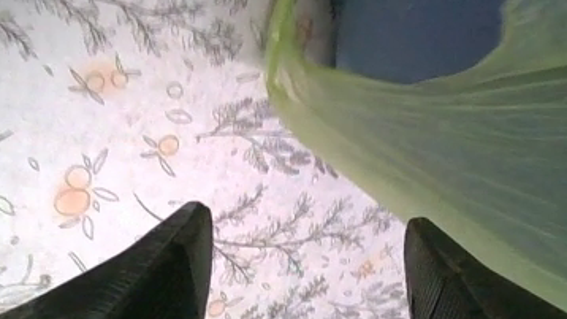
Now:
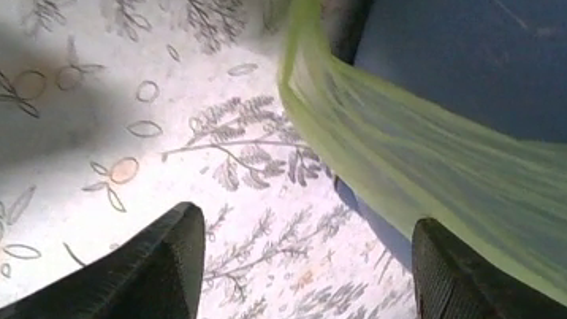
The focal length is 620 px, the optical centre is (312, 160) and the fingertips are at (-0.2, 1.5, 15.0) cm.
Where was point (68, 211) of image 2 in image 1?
[133, 171]
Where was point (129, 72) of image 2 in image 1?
[159, 76]
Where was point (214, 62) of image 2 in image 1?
[222, 71]
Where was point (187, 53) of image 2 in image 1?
[199, 64]
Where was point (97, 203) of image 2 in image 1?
[153, 167]
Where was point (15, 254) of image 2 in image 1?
[100, 195]
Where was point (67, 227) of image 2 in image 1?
[134, 182]
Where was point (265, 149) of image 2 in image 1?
[286, 141]
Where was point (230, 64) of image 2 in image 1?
[236, 72]
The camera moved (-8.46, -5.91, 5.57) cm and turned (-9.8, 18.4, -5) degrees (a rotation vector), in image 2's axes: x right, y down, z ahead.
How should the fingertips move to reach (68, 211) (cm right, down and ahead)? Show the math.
Match in image 1: (133, 171)
Lens distortion: small
Corrected for the turn = (133, 171) rotated by (9.8, -18.4, 5) degrees = (-115, 28)
Disparity in x = -115 - 68 = -183 px
Pixels from centre = -115 - 312 = -427 px
Depth = (focal length * move right - pixels from centre * move ahead) / disparity = (620 * (-8.46) - (-427) * 5.57) / (-183) = (-5245.2 - (-2378.39)) / (-183) = -2866.81 / (-183) = 15.7 cm
Right of the camera = (x - centre x) * depth / focal length = (68 - 312) * 15.7 / 620 = -6.2 cm
Down from the camera = (y - centre y) * depth / focal length = (211 - 160) * 15.7 / 620 = 1.3 cm
Offset = (right, down, depth) - fingertips = (-6.2, 1.3, 15.7) - (-0.2, 1.5, 15.0) = (-6.0, -0.2, 0.7) cm
Would the fingertips close on that exact spot? no
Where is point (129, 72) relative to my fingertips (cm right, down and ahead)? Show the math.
Match in image 1: (159, 76)
Lens distortion: small
Corrected for the turn = (159, 76) rotated by (9.8, -18.4, 5) degrees = (-78, -84)
Disparity in x = -78 - 129 = -207 px
Pixels from centre = -78 - 312 = -390 px
Depth = (focal length * move right - pixels from centre * move ahead) / disparity = (620 * (-8.46) - (-390) * 5.57) / (-207) = (-5245.2 - (-2172.3)) / (-207) = -3072.9 / (-207) = 14.8 cm
Right of the camera = (x - centre x) * depth / focal length = (129 - 312) * 14.8 / 620 = -4.4 cm
Down from the camera = (y - centre y) * depth / focal length = (72 - 160) * 14.8 / 620 = -2.1 cm
Offset = (right, down, depth) - fingertips = (-4.4, -2.1, 14.8) - (-0.2, 1.5, 15.0) = (-4.2, -3.6, -0.2) cm
Would the fingertips close on that exact spot? no
